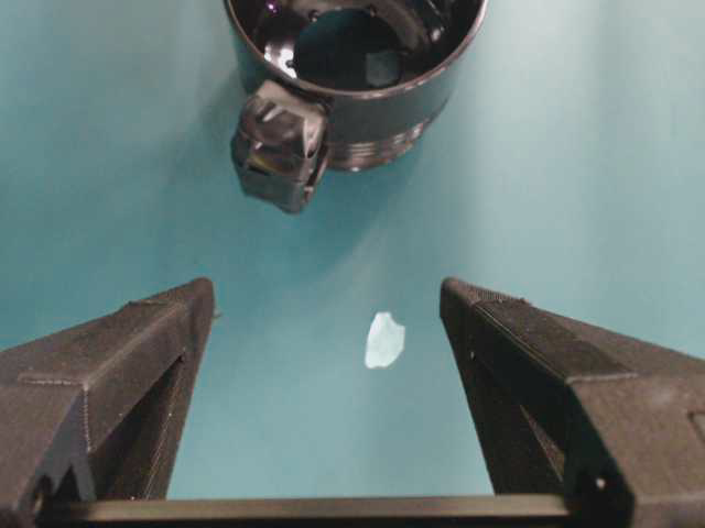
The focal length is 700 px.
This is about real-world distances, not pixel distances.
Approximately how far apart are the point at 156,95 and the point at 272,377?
10.9 centimetres

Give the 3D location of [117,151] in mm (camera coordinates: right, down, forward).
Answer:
(-78, -38, 245)

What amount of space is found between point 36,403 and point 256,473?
0.466 feet

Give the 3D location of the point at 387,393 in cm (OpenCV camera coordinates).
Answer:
(1.6, 4.4, 23.0)

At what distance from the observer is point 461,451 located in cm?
22.7

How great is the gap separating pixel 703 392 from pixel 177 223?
0.183 m

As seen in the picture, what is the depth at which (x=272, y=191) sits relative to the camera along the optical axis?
0.194 m

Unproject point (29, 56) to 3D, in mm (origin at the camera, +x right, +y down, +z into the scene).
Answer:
(-112, -73, 252)

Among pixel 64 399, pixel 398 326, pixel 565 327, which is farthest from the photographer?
pixel 398 326

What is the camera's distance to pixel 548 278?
0.789 feet

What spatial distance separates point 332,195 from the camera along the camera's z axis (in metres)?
0.244

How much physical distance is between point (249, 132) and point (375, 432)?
0.356ft

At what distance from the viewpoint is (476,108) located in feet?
0.831

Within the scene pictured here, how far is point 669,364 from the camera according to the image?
0.334 ft

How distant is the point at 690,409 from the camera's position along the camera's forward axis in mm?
91

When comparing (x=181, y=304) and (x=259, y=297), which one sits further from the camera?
(x=259, y=297)

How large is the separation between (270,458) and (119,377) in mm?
128

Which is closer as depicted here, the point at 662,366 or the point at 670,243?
the point at 662,366

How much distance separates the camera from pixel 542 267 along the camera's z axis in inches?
9.49

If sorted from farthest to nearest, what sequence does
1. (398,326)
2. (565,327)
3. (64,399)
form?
1. (398,326)
2. (565,327)
3. (64,399)

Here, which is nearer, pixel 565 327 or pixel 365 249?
pixel 565 327

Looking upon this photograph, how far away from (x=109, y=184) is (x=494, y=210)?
0.134 m

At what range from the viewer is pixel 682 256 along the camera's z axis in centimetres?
24.4
